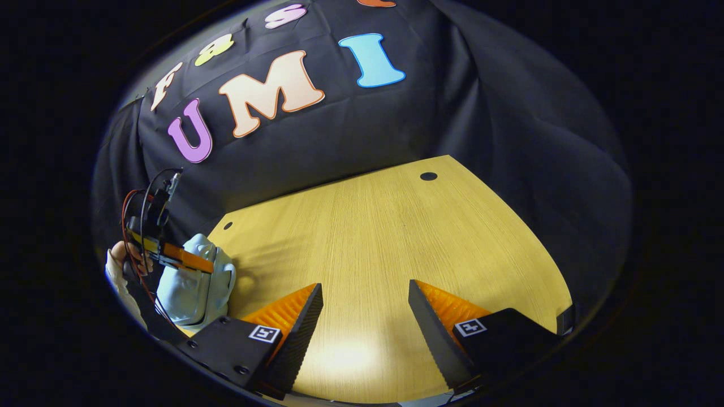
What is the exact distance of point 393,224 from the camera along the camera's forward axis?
1.474 ft

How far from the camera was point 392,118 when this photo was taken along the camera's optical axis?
579 millimetres

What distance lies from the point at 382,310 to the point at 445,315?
222 mm

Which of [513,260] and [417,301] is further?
[513,260]

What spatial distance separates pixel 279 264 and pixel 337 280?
7.18 inches

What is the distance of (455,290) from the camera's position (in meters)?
0.26

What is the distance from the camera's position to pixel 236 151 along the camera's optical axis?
0.57 m

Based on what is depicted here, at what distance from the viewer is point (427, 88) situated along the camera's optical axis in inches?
19.96

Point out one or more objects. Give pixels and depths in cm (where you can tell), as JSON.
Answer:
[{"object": "table", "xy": [396, 237], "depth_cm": 40.9}, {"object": "suitcase", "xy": [193, 288]}]

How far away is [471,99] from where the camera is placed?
0.53 meters

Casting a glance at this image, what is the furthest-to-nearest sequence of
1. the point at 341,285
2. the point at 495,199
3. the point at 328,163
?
the point at 328,163 > the point at 495,199 > the point at 341,285

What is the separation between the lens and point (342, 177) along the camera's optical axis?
71.5 cm

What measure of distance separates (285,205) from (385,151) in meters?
0.46

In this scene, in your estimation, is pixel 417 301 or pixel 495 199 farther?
pixel 495 199

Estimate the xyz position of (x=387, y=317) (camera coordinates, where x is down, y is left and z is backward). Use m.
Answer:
(0.207, -0.045, -0.256)

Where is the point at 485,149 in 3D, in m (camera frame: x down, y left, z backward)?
(-0.322, -0.581, -0.662)

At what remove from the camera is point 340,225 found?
500mm

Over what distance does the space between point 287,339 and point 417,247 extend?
339mm
